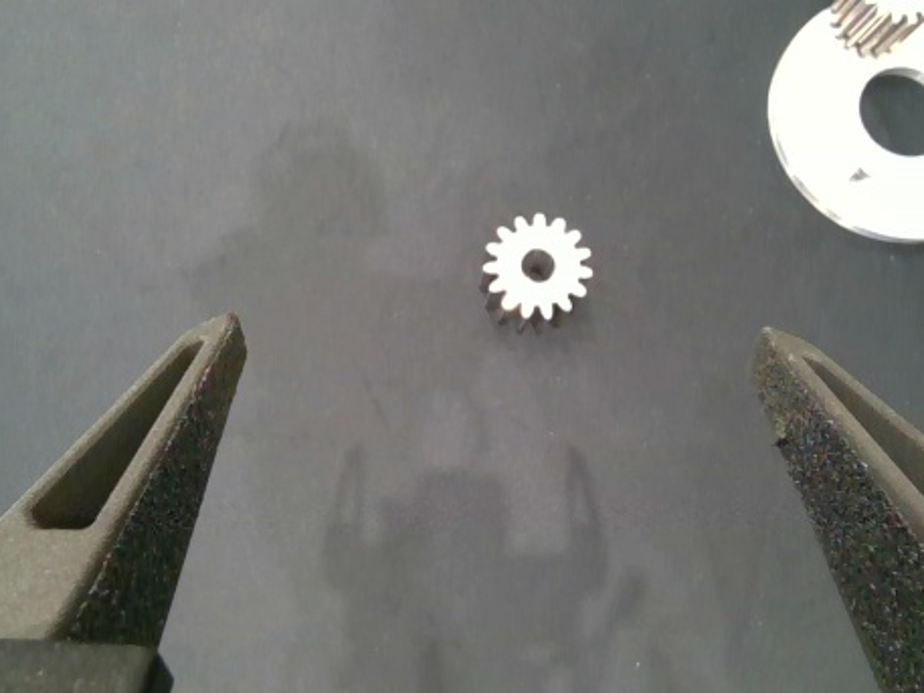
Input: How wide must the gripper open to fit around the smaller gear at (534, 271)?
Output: ~4.6 cm
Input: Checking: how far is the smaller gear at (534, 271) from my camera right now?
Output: ~32.2 cm
